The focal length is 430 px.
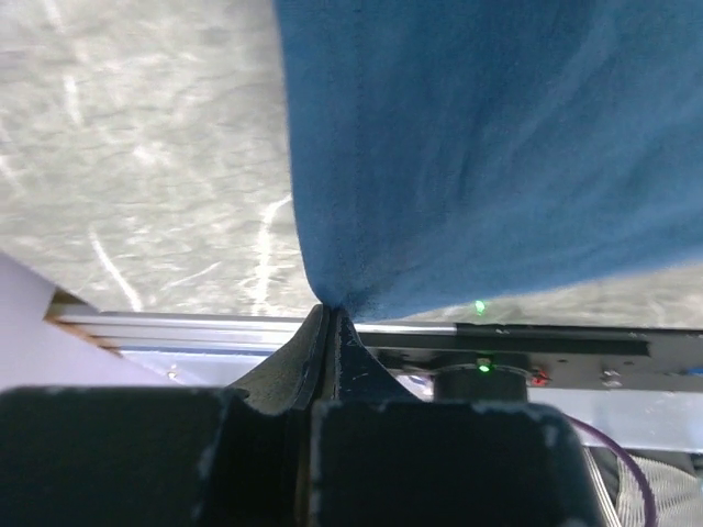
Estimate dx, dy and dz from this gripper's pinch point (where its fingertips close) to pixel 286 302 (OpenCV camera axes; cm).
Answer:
(-3.1, 0.3, 10.3)

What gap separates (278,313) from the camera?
0.880ft

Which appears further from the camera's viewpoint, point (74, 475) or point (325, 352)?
point (325, 352)

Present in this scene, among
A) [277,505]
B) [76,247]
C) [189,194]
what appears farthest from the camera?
[76,247]

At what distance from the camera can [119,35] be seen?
0.10 m

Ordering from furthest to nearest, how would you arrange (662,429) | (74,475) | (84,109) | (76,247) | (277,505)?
(662,429) > (76,247) > (84,109) > (277,505) > (74,475)

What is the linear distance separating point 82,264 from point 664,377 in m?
0.39

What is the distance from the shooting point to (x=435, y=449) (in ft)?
0.10

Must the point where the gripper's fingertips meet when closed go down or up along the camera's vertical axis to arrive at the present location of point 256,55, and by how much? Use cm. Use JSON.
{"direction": "up", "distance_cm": 7.0}

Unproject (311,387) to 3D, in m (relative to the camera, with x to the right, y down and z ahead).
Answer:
(-0.007, 0.023, 0.081)

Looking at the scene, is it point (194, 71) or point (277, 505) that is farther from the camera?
point (194, 71)

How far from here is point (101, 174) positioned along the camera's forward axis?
15.4 centimetres

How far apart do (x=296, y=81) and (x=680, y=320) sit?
0.785 ft

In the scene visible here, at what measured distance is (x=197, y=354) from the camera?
36.2cm

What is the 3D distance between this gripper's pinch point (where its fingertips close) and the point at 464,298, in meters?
0.09

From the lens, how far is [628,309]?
0.22 metres

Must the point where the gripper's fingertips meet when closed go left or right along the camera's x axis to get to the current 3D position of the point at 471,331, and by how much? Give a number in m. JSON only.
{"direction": "right", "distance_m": 0.081}

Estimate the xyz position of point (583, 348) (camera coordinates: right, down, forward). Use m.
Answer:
(0.145, 0.051, 0.265)

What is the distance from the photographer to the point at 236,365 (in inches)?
15.03

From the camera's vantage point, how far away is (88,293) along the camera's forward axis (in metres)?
0.27

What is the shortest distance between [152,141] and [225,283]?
0.11 meters

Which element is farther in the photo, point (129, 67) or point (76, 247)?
point (76, 247)

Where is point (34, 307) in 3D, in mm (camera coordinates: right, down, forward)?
(-213, 28, 287)

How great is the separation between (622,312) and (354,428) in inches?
9.59

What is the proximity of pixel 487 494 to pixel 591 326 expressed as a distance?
0.842ft

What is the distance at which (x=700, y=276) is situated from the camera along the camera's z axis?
18.6 centimetres

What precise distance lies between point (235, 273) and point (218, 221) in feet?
0.16
